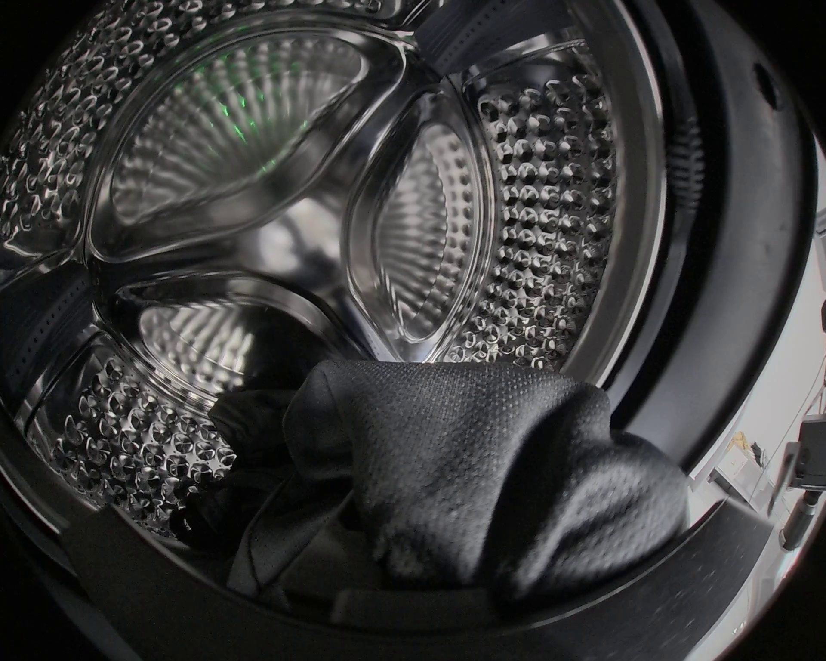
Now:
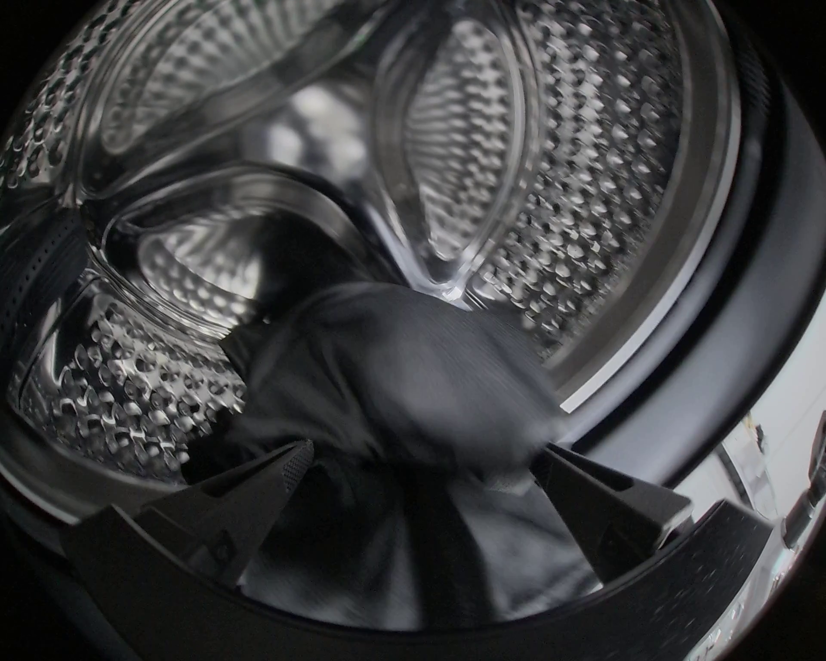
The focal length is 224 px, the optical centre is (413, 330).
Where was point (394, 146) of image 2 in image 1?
[363, 253]
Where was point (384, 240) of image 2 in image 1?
[356, 328]
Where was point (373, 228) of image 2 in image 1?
[346, 319]
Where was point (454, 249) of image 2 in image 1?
[421, 332]
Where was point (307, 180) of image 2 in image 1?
[289, 285]
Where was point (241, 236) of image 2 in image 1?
[230, 320]
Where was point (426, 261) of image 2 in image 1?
[396, 344]
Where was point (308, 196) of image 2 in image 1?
[289, 296]
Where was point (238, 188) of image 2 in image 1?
[232, 285]
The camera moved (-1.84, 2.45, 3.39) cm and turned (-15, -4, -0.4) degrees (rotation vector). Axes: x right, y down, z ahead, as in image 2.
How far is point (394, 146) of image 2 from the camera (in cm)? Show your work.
Same point in image 1: (363, 253)
Lens distortion: too large to triangulate
Estimated depth ≈ 15.7 cm
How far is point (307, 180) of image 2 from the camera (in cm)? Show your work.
Same point in image 1: (289, 285)
Lens distortion: too large to triangulate
Estimated depth ≈ 15.3 cm
